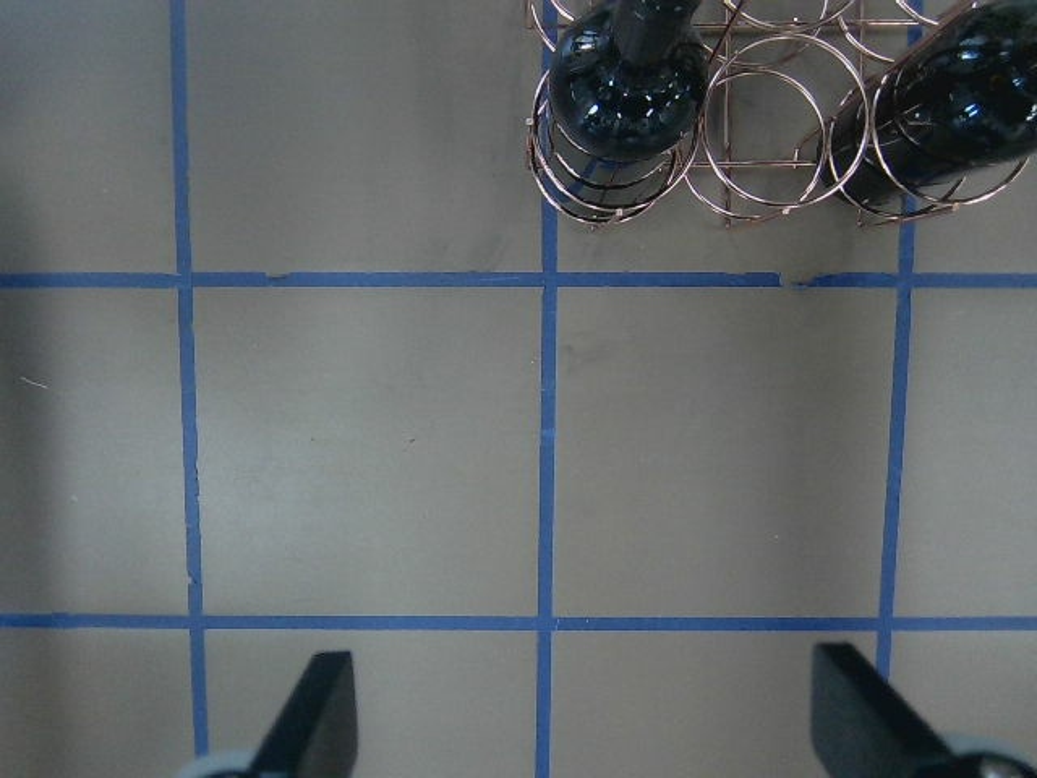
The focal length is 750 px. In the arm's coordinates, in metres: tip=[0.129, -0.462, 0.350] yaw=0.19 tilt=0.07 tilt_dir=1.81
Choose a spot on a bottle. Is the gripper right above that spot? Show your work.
Bottle: at (627, 65)
Going straight down, the gripper lands at: (543, 451)
Error right in the image ≈ 0.033 m
Error up in the image ≈ 0.183 m
Image right, in the arm's axes = (cos(yaw), sin(yaw)) = (cos(0.19), sin(0.19)) = (0.982, 0.189)
Image up, in the arm's axes = (-sin(yaw), cos(yaw)) = (-0.189, 0.982)
Move = error right × image right + error up × image up = 0.033 × (0.982, 0.189) + 0.183 × (-0.189, 0.982) = (-0.002, 0.186) m
Goal = tip + move = (0.129, -0.462) + (-0.002, 0.186) = (0.127, -0.276) m
Length of the move = √((-0.002)² + 0.186²) = 0.186 m
Lined up (within 0.02 m)? 0.186 ≥ 0.02, so no
